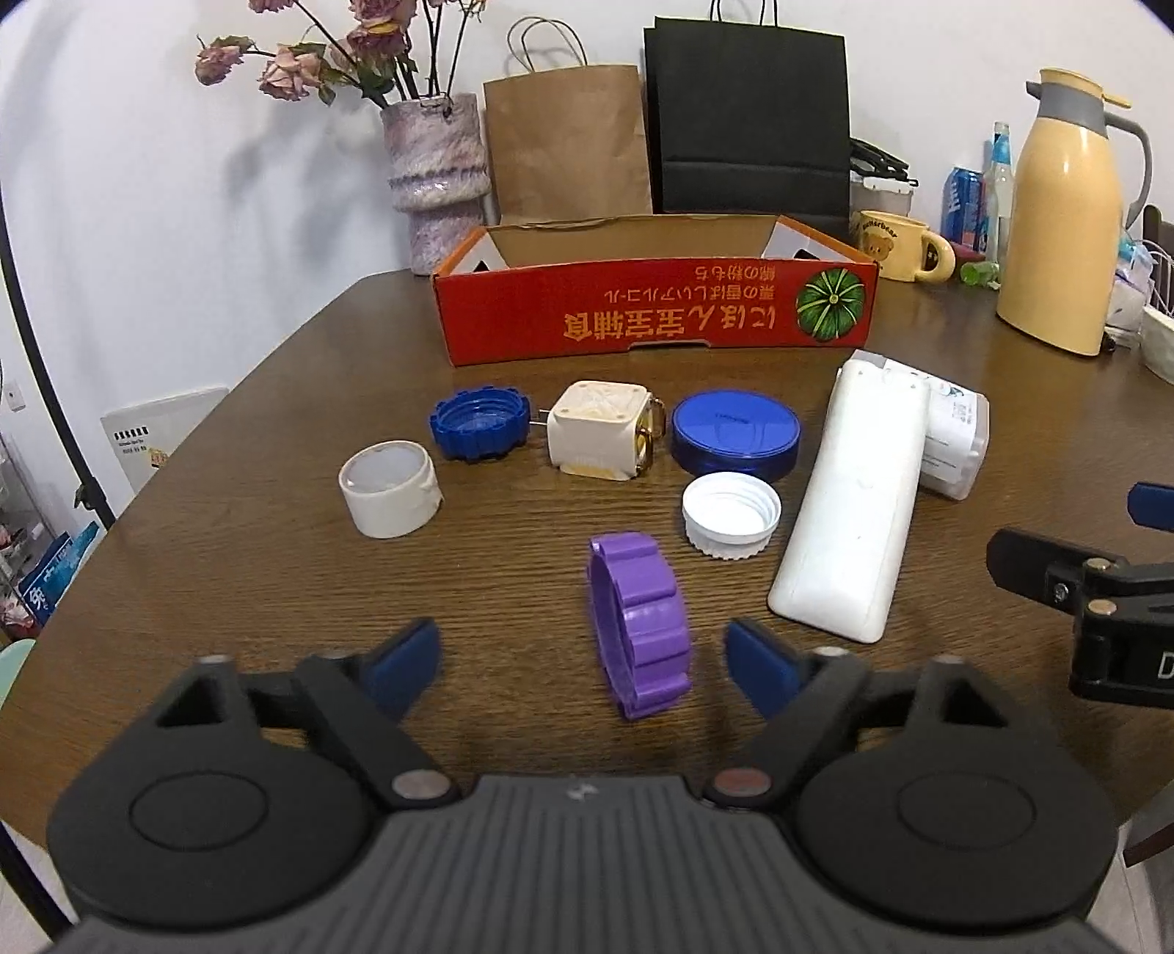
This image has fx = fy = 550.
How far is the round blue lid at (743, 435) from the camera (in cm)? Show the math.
True size ≈ 6.4 cm
Edge pixels: (672, 429), (799, 440)
Size in pixels = √((799 − 672)² + (440 − 429)²) = 127 px
Distance from the camera = focal length × true size ÷ size in pixels = 550 × 6.4 ÷ 127 = 27.7 cm
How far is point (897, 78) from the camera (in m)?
0.56
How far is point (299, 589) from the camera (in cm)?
21.8
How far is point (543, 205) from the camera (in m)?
0.66
